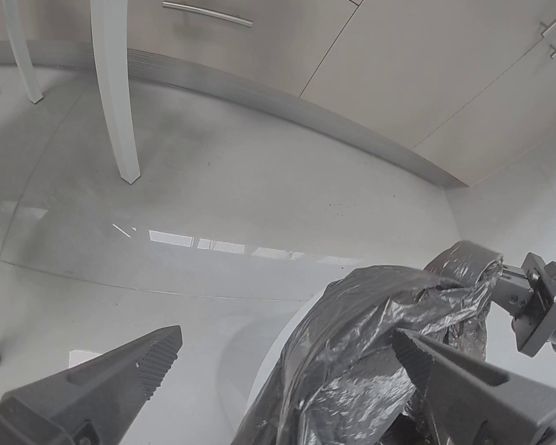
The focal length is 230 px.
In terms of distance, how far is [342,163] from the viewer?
61.5 cm

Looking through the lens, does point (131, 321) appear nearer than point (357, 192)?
Yes

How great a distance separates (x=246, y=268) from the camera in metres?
0.380

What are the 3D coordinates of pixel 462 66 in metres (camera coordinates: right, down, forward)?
(0.398, -0.336, 0.344)

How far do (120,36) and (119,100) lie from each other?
0.079 m

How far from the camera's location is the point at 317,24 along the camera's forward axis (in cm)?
31.7

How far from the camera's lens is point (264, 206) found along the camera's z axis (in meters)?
0.446

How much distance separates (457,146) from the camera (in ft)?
1.850

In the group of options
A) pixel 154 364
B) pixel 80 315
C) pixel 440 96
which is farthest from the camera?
pixel 440 96

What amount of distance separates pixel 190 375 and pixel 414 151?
759 millimetres

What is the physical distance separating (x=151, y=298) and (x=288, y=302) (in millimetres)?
222

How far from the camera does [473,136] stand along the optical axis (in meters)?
0.519

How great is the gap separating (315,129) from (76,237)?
612 mm

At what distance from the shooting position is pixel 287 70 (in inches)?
15.93

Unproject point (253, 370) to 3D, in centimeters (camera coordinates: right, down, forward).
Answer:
(-3.8, 22.7, 31.5)

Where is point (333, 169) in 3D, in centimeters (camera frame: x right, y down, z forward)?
(14.5, -14.0, 58.4)

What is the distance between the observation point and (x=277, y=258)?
0.411 metres

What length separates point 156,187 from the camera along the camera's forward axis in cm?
37.1

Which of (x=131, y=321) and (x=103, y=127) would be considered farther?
(x=103, y=127)

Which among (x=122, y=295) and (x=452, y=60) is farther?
(x=452, y=60)

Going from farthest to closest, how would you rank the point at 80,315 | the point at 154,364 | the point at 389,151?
1. the point at 389,151
2. the point at 80,315
3. the point at 154,364

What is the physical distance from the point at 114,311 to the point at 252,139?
432 mm

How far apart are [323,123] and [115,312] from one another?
62.9 centimetres
